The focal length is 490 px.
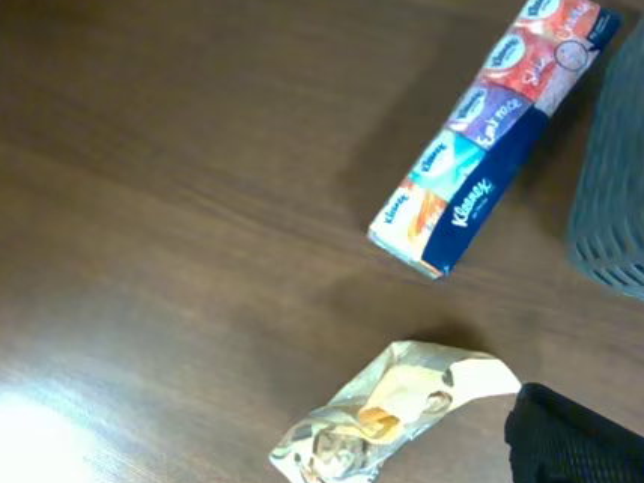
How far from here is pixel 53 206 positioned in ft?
1.597

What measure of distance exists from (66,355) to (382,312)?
0.311m

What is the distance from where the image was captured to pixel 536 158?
474 mm

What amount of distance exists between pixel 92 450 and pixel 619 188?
482mm

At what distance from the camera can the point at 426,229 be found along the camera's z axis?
40.5 cm

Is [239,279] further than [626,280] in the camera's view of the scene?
Yes

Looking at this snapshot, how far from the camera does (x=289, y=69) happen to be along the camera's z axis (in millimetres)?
501

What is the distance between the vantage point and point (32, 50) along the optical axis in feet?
1.713

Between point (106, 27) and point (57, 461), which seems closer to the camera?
point (57, 461)

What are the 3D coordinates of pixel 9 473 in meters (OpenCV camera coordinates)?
(-0.304, 0.227, 0.440)

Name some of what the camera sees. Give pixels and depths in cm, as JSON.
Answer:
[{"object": "tissue pack", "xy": [489, 128], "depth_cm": 41.6}, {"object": "crumpled wrapper", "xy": [391, 416], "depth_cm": 37.9}]

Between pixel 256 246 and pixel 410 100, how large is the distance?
0.207 meters

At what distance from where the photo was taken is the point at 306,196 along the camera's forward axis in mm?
476

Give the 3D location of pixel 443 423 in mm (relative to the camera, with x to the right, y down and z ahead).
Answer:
(103, 157, 435)

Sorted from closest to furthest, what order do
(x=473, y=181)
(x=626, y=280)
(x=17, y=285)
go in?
(x=626, y=280) < (x=473, y=181) < (x=17, y=285)

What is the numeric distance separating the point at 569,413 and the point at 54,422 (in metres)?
0.491

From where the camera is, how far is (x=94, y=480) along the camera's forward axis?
17.16 inches

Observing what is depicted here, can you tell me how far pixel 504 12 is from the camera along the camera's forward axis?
0.502 m
